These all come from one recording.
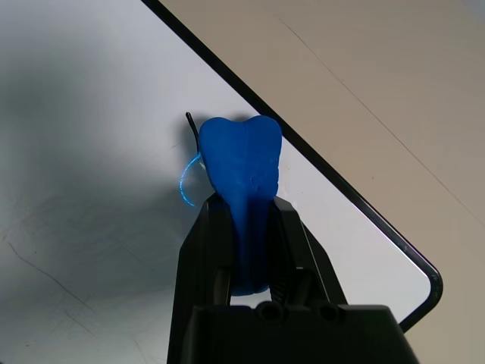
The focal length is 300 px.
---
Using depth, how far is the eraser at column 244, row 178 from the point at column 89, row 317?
Approximately 116 mm.
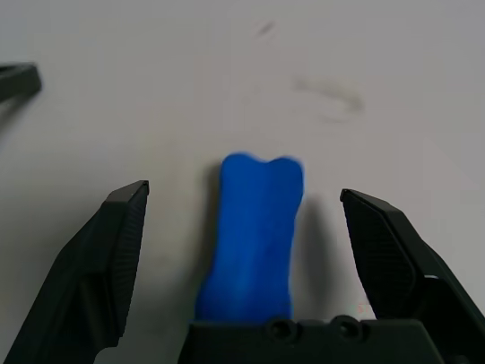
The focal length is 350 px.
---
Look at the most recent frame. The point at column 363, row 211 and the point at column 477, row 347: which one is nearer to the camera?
Looks like the point at column 477, row 347.
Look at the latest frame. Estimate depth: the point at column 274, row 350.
Close to 61 mm.
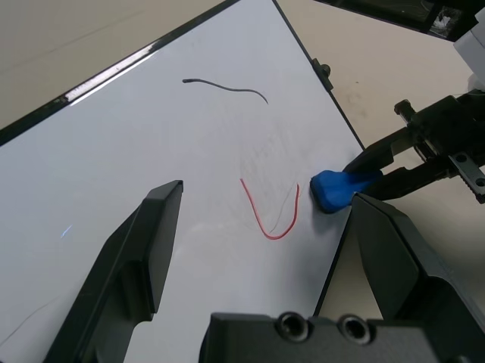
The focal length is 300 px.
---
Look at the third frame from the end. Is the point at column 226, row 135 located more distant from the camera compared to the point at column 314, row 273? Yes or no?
Yes.
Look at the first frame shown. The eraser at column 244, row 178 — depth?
The depth is 118 mm.
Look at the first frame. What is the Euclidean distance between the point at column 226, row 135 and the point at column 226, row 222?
Around 40 mm.
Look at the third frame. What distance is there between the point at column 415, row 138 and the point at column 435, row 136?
About 18 mm apart.
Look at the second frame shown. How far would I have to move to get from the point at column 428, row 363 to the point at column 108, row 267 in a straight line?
Best guess: 64 mm.
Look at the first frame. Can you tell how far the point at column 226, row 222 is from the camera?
Approximately 99 mm.
